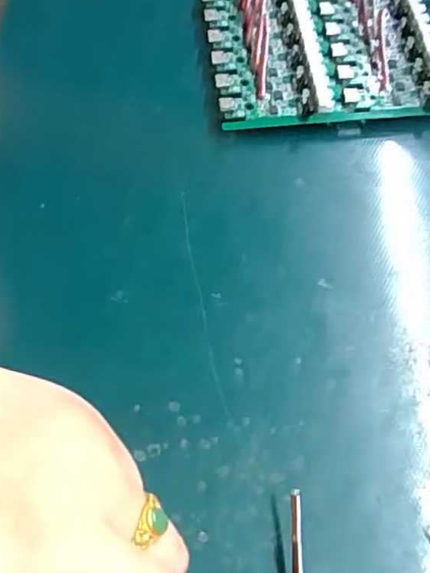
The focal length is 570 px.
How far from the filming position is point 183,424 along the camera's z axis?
227 mm

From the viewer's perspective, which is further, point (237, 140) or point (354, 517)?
point (237, 140)

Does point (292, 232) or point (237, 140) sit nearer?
point (292, 232)

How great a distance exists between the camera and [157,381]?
0.236 metres

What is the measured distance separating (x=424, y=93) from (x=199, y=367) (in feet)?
0.600

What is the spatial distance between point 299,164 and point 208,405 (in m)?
0.131

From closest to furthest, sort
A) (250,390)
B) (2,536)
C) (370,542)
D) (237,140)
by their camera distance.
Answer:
(2,536), (370,542), (250,390), (237,140)

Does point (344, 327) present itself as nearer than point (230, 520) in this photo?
No

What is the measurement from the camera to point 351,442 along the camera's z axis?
226 mm

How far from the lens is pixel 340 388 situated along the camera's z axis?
0.779 ft

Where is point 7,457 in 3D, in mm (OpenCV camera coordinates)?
(-52, 43, 138)

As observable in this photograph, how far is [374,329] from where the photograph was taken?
0.249 m

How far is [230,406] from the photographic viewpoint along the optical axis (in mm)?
231

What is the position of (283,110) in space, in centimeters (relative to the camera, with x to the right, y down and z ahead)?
(3.4, -8.7, 29.5)

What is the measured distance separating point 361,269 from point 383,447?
3.16 inches

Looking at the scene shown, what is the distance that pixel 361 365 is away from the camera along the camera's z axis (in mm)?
242

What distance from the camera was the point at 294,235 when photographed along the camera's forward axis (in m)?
0.268

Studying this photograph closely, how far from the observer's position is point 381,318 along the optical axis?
252 millimetres

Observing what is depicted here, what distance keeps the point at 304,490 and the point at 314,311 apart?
0.254 ft

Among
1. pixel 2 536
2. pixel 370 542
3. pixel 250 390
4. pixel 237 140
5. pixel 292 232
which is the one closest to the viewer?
pixel 2 536

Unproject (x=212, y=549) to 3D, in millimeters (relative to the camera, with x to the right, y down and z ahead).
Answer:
(-1, 98, 205)

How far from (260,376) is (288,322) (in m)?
0.028

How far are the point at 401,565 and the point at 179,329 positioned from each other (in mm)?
126
